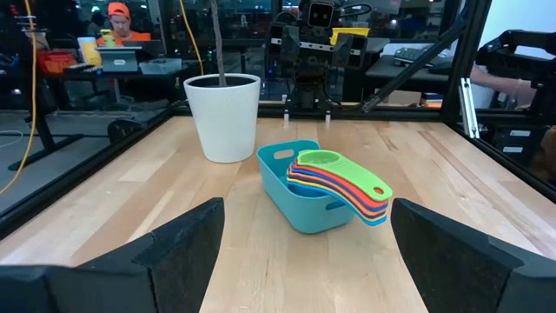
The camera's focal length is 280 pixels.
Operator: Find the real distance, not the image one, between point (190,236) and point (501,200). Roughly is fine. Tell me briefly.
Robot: Roughly 48 cm in a straight line.
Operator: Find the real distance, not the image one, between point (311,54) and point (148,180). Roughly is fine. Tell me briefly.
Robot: Roughly 38 cm in a straight line.
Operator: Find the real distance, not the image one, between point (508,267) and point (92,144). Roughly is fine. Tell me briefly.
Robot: Roughly 345 cm in a straight line.
